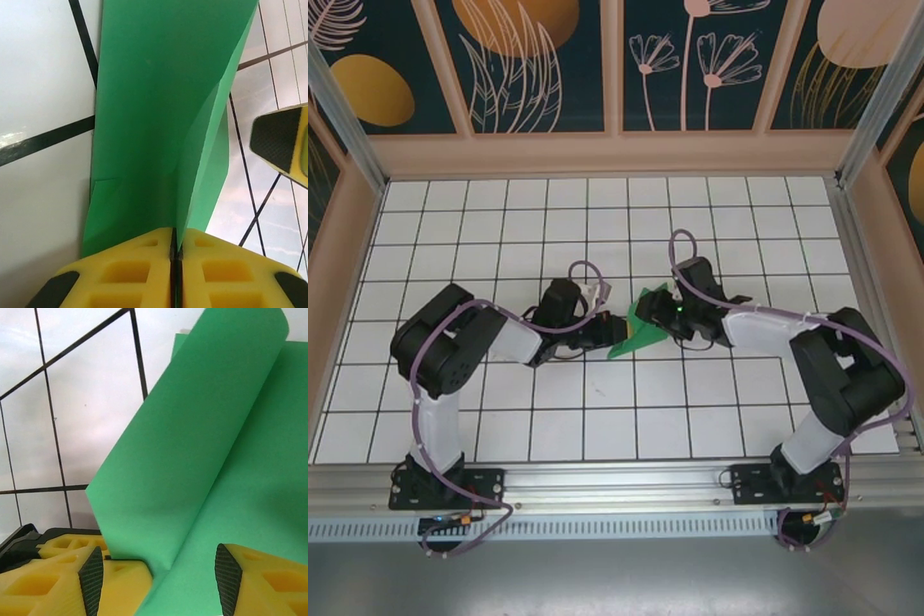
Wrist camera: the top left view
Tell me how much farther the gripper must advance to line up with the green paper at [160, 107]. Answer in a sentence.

Projected onto the approach axis, the distance from the fingertips to the green paper at [160, 107] comes to 2.7 cm.

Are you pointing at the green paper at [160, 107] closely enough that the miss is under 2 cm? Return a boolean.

False

